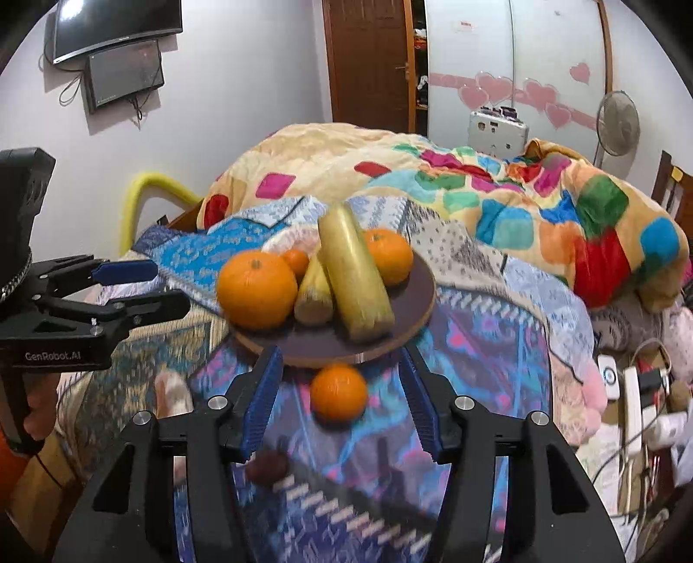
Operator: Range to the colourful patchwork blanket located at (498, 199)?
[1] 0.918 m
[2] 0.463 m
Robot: [2] 0.463 m
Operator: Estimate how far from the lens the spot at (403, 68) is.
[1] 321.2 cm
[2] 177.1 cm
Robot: [2] 177.1 cm
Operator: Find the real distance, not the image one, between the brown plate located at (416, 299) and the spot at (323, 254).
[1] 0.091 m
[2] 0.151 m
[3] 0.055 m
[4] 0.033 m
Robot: [1] 0.091 m
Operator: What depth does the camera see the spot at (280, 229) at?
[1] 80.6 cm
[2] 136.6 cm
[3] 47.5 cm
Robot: [3] 47.5 cm
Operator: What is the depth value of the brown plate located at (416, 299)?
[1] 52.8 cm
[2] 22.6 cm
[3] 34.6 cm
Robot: [2] 22.6 cm
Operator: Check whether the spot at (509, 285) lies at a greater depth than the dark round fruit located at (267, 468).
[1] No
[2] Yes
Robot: [2] Yes
